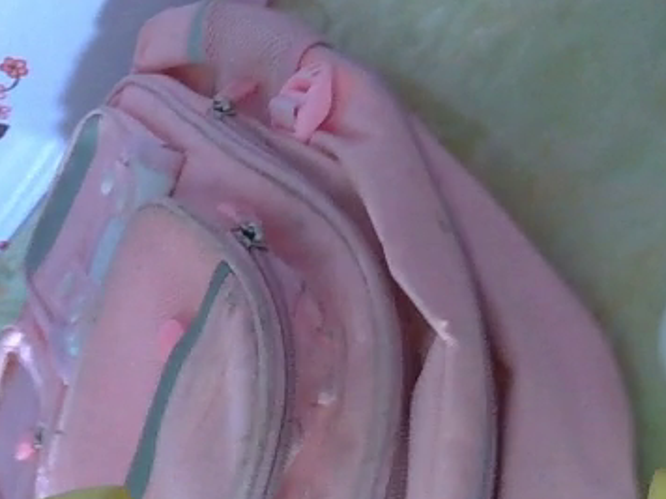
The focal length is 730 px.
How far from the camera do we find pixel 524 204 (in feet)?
0.89

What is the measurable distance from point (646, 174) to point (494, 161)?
6.5 cm

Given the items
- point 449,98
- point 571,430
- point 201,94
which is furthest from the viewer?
point 201,94

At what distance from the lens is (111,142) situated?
399 mm

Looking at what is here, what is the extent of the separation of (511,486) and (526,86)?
0.520 ft

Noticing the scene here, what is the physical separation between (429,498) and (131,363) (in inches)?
5.53

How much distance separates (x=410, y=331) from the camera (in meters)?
0.22

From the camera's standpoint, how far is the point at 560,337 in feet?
0.71

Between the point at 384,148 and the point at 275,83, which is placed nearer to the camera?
the point at 384,148

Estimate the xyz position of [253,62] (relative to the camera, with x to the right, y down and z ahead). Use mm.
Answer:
(-37, -87, 340)

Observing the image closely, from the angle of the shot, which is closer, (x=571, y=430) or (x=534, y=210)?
(x=571, y=430)

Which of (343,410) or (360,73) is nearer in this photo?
(343,410)

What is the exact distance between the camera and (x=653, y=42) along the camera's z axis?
24.3 cm

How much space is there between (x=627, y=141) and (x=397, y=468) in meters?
0.14

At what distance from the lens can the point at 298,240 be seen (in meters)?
0.26

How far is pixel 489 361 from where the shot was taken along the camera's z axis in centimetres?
20.7

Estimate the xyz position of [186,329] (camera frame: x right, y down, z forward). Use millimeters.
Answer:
(-49, 27, 249)

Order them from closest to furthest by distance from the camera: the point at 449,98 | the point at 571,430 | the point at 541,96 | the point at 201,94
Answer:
the point at 571,430, the point at 541,96, the point at 449,98, the point at 201,94

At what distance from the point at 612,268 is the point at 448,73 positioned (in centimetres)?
12.2

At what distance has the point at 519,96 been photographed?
28.4 centimetres

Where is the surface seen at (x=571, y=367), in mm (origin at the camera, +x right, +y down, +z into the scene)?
(71, 35, 212)

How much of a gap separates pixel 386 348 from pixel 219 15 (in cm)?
23.2

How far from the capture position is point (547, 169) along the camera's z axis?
267 mm
